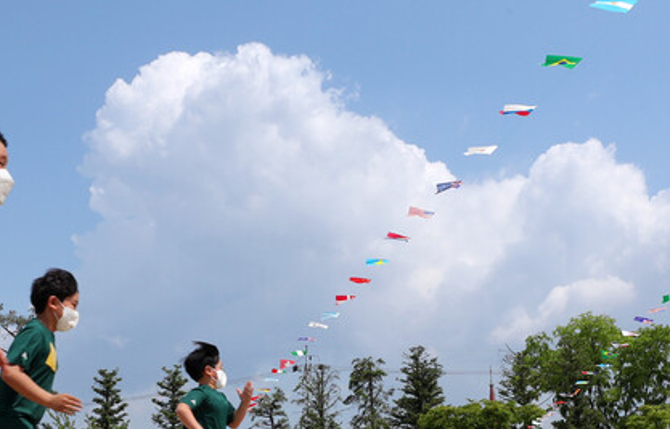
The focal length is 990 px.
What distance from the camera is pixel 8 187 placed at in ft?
16.0

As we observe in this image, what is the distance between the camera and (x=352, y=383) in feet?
161

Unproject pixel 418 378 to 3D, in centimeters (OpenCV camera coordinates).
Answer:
(405, 800, 4819)

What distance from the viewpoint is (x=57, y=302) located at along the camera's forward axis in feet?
22.2

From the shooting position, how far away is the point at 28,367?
6.56 m

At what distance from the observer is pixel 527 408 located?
134ft

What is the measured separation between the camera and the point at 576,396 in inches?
1726

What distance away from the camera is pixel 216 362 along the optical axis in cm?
900

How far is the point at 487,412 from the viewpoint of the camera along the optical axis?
39917 millimetres

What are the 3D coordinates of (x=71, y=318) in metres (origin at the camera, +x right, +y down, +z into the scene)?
(-1.81, 0.72, 6.74)

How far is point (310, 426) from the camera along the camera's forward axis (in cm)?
4599
